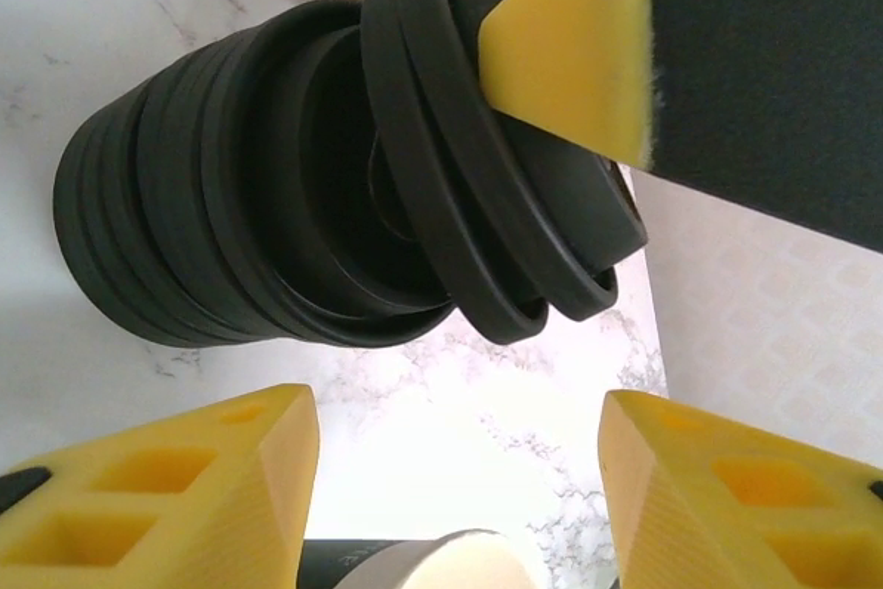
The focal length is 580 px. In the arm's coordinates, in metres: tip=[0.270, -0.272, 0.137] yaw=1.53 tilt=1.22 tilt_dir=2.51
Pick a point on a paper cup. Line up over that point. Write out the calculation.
Paper cup: pixel (462, 563)
Going straight down, the gripper lands at: (90, 430)
Error right in the image ≈ 0.029 m
Error up in the image ≈ -0.027 m
Image right, in the arm's axes = (cos(yaw), sin(yaw)) = (cos(1.53), sin(1.53)) = (0.041, 0.999)
Image up, in the arm's axes = (-sin(yaw), cos(yaw)) = (-0.999, 0.041)
Move = error right * image right + error up * image up = 0.029 * (0.041, 0.999) + (-0.027) * (-0.999, 0.041) = (0.028, 0.028) m
New position = tip + move = (0.270, -0.272) + (0.028, 0.028) = (0.298, -0.244) m
Length of the move = sqrt(0.028^2 + 0.028^2) = 0.040 m
Lined up to begin with (within 0.02 m)? 0.040 >= 0.02, so no
